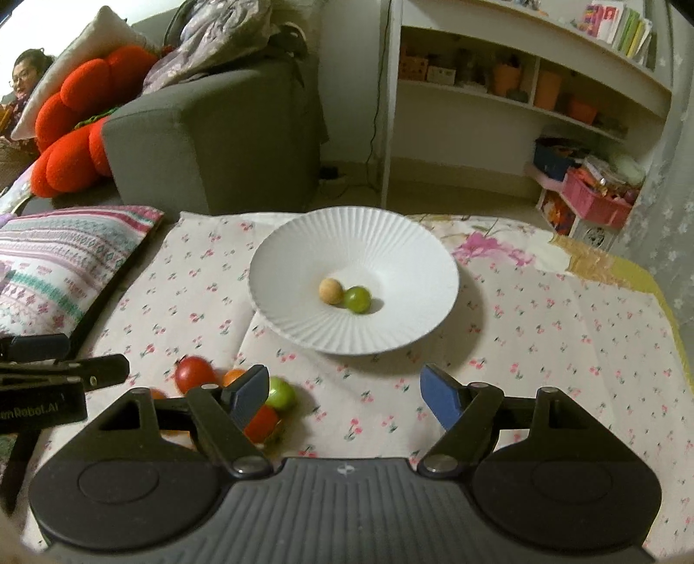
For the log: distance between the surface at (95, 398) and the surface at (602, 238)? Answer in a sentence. The Euclidean distance from the surface at (95, 398) to the surface at (602, 238) measures 1421 mm.
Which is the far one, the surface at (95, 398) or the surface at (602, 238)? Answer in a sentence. Measured from the camera, the farther of the surface at (95, 398) and the surface at (602, 238) is the surface at (602, 238).
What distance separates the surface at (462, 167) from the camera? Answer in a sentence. The surface at (462, 167) lies at roughly 1202 mm from the camera.
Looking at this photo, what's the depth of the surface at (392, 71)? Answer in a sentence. The surface at (392, 71) appears at a camera distance of 667 mm.
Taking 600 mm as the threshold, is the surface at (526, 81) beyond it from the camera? Yes
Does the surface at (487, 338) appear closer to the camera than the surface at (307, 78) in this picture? Yes
